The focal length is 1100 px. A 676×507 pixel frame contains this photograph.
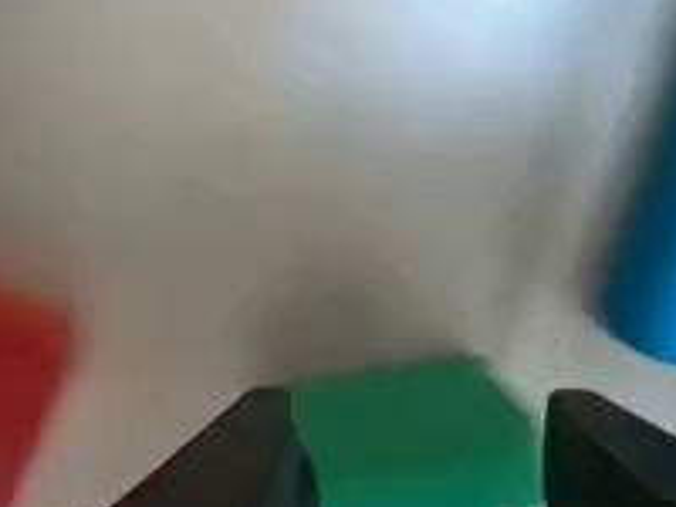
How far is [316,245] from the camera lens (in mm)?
138

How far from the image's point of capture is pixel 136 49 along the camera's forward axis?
129 millimetres

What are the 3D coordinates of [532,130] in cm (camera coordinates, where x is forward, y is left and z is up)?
(14.0, -2.5, 1.6)

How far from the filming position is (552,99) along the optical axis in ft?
0.457

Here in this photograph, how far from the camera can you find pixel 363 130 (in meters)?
0.136

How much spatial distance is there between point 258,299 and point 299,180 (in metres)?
0.016

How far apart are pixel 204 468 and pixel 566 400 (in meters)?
0.038

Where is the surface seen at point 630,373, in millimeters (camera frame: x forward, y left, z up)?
(151, -40, -17)

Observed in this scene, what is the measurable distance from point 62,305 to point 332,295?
0.034 meters

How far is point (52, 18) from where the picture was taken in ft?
0.414

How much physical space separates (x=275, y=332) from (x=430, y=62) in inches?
1.55

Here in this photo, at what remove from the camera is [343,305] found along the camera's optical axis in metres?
0.141

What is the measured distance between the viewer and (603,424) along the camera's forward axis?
9.7 centimetres

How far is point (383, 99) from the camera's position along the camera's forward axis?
0.445 feet

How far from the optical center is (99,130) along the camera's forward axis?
130 millimetres

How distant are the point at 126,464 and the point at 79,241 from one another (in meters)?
0.030

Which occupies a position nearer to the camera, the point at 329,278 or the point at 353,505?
the point at 353,505

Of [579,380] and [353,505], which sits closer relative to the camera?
[353,505]

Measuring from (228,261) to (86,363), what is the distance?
22 millimetres

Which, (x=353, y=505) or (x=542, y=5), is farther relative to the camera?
(x=542, y=5)

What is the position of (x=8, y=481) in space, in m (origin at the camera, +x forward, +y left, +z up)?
(0.123, 0.037, -0.026)
